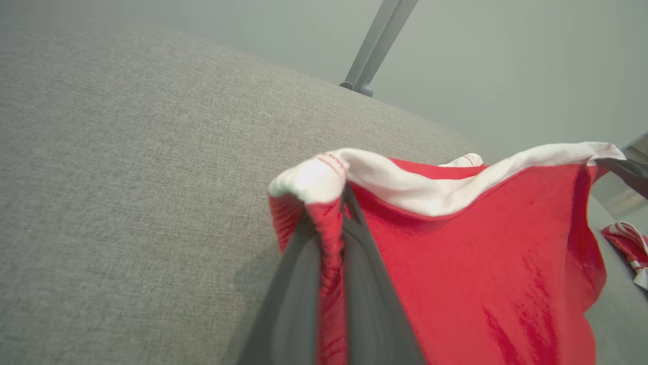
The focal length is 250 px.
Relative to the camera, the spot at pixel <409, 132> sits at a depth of 280 mm.
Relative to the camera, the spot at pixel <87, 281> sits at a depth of 100 mm.
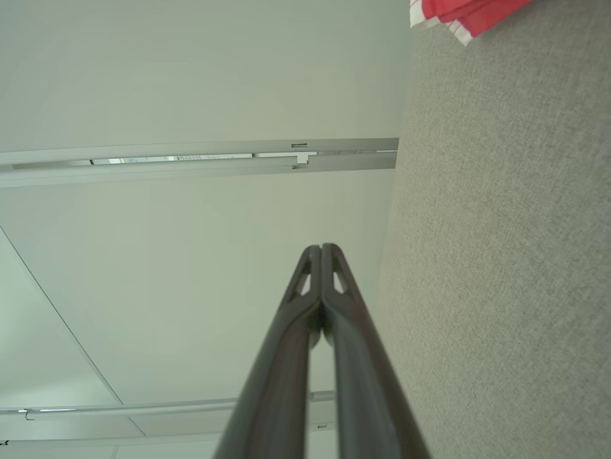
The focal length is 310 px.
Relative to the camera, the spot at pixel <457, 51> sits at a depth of 225 mm.
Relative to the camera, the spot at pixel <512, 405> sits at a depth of 185 mm.
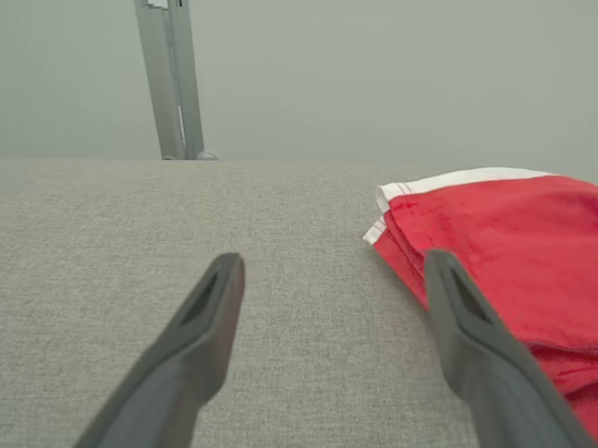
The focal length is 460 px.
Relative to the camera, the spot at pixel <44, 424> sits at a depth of 206 mm.
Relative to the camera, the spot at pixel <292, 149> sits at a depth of 742 mm.
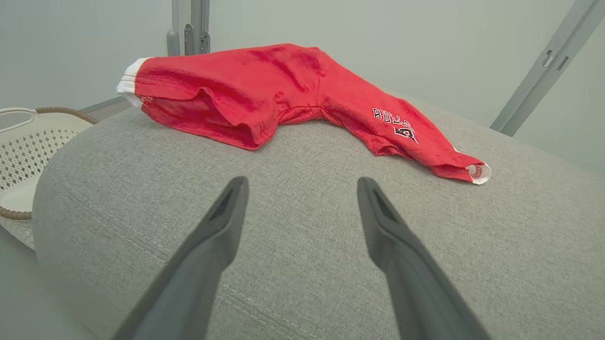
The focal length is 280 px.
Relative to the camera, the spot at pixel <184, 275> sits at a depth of 68 mm.
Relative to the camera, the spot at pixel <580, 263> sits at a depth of 233 mm.
